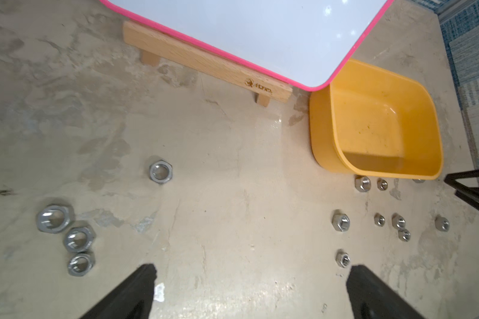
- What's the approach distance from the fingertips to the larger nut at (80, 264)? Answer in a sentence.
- To be level with the larger nut at (80, 264), the gripper must still advance 6.8 centimeters.
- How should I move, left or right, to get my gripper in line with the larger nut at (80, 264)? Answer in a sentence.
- Compared with the jaws, the larger nut at (80, 264) is off to the left.
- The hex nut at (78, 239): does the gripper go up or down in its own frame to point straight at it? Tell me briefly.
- Move down.
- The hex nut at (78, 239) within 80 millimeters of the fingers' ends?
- No.
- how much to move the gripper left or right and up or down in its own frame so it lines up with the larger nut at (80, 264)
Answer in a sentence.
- It's 16.8 centimeters left and 8.5 centimeters down in the gripper's frame.
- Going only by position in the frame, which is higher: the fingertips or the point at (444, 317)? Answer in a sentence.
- The fingertips are higher in the frame.
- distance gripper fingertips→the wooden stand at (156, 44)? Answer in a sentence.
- The wooden stand at (156, 44) sits 21.7 centimeters from the gripper's fingertips.
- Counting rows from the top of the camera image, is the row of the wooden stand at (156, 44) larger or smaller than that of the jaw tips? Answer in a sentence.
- The row number is smaller for the wooden stand at (156, 44).
